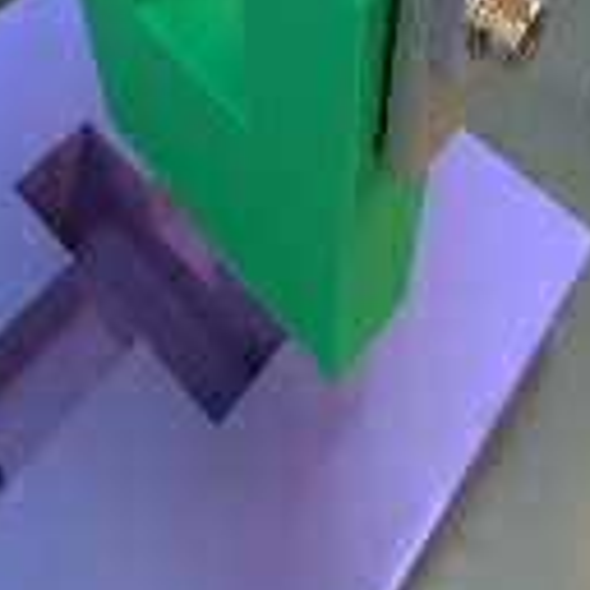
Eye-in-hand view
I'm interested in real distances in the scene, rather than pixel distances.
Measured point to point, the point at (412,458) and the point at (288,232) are 8 centimetres apart.
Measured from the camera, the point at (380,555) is 21 centimetres away.
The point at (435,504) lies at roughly 21 centimetres from the camera.
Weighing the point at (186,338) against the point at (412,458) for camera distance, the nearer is the point at (412,458).
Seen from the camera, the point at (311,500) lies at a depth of 21 centimetres.
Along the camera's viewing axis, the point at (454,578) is 26 centimetres out.
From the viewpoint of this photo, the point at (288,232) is 17 centimetres away.
